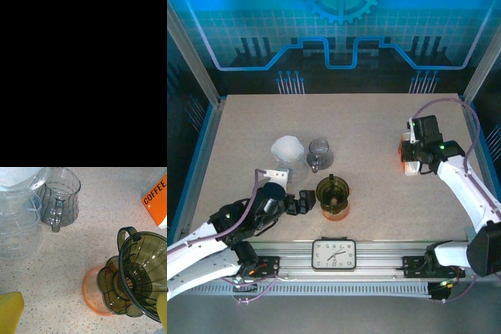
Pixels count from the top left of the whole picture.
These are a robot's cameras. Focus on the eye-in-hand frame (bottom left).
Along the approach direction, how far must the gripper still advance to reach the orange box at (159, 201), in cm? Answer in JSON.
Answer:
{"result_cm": 38.9}
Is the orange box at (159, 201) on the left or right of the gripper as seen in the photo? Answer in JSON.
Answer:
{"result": "right"}
